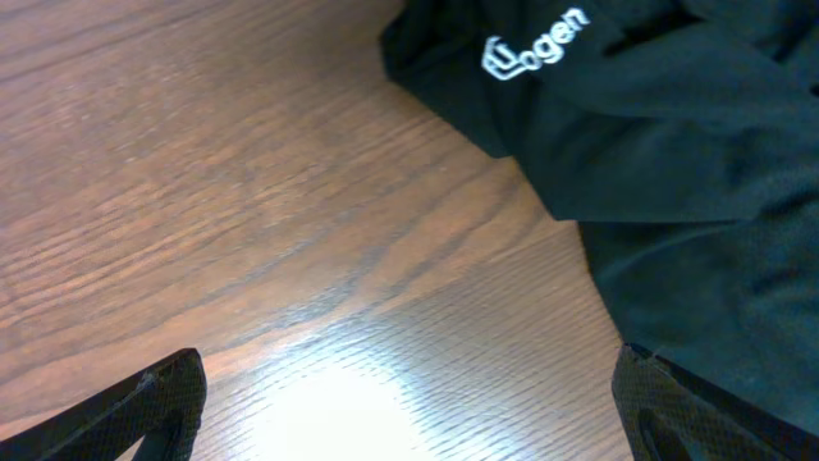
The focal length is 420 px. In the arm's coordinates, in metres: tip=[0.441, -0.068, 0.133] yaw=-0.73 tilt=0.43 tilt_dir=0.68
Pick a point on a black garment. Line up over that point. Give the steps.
Black garment: pixel (655, 128)
Spot straight below the gripper: (388, 287)
Gap right in the image ≈ 0.132 m
Gap up in the image ≈ 0.085 m
Image right, in the arm's axes = (cos(yaw), sin(yaw)) = (cos(-0.73), sin(-0.73)) = (0.745, -0.667)
Image up, in the arm's axes = (-sin(yaw), cos(yaw)) = (0.667, 0.745)
Move = gap right * image right + gap up * image up = 0.132 * (0.745, -0.667) + 0.085 * (0.667, 0.745) = (0.155, -0.025) m
New position = tip + move = (0.441, -0.068) + (0.155, -0.025) = (0.596, -0.093) m
Distance to move = sqrt(0.155^2 + (-0.025)^2) = 0.157 m
Lined up already (within 0.02 m)? 0.157 >= 0.02, so no
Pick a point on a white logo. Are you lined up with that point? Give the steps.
White logo: pixel (504, 64)
Spot straight below the gripper: (388, 287)
Gap right in the image ≈ 0.054 m
Gap up in the image ≈ 0.113 m
Image right, in the arm's axes = (cos(yaw), sin(yaw)) = (cos(-0.73), sin(-0.73)) = (0.745, -0.667)
Image up, in the arm's axes = (-sin(yaw), cos(yaw)) = (0.667, 0.745)
Move = gap right * image right + gap up * image up = 0.054 * (0.745, -0.667) + 0.113 * (0.667, 0.745) = (0.116, 0.048) m
New position = tip + move = (0.441, -0.068) + (0.116, 0.048) = (0.557, -0.020) m
Distance to move = sqrt(0.116^2 + 0.048^2) = 0.126 m
Lined up (within 0.02 m)? 0.126 >= 0.02, so no
